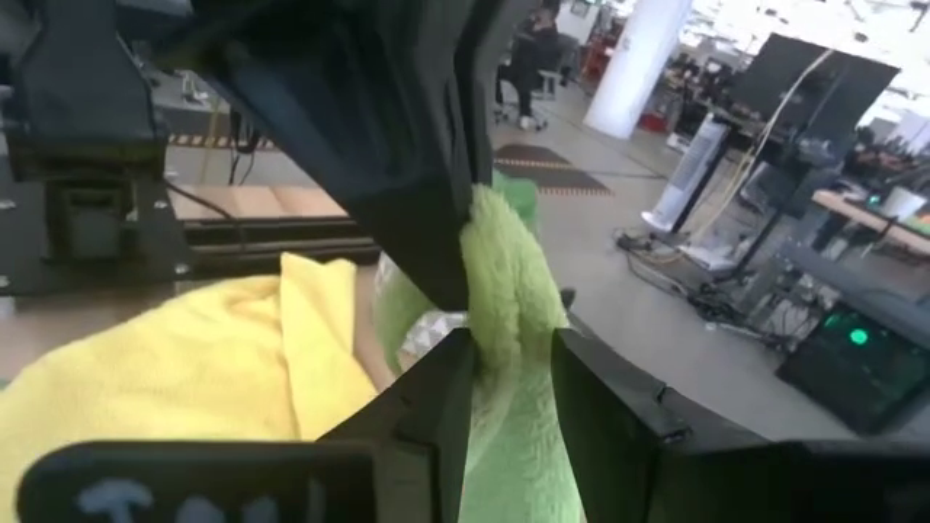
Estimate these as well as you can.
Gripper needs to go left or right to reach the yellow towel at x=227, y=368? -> The yellow towel at x=227, y=368? left.
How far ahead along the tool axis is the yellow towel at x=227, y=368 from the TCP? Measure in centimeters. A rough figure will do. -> I'd say 19 cm.
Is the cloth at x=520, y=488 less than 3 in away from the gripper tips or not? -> Yes
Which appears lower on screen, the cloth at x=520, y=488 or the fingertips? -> In the frame, the cloth at x=520, y=488 appears lower than the fingertips.
